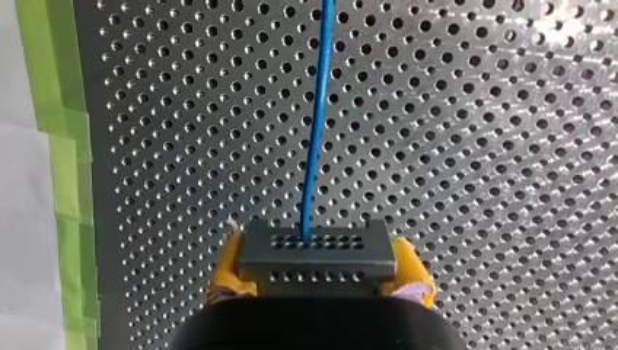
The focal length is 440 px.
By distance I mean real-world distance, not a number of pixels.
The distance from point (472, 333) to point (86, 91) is 16.4 inches.
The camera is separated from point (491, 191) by 14.5 inches.
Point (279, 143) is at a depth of 14.7 inches.
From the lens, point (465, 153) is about 14.1 inches away.
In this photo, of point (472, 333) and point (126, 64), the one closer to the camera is point (126, 64).
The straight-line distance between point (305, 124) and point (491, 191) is 6.5 inches.
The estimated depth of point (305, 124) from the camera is 14.3 inches.
